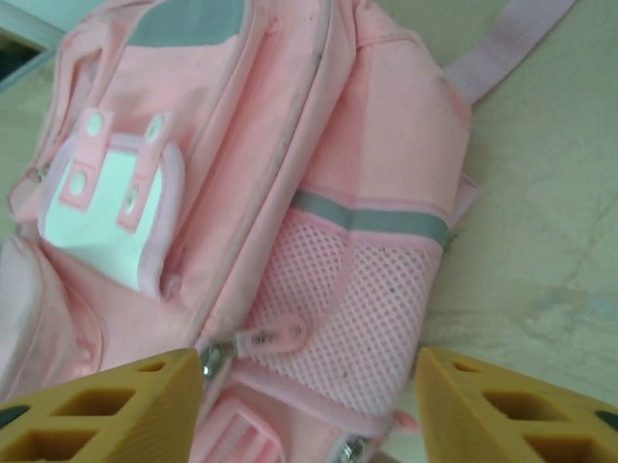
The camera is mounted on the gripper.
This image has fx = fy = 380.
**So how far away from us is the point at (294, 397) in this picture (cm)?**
Somewhere near 14.6 centimetres.

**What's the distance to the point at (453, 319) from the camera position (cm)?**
The depth is 19.5 centimetres.

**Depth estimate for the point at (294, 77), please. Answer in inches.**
The camera is 6.4 inches from the point at (294, 77).

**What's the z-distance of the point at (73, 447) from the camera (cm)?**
Approximately 6.0 centimetres.

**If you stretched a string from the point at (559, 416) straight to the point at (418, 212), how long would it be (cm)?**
My estimate is 9.5 centimetres.

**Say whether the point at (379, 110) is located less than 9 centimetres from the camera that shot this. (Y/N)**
N.

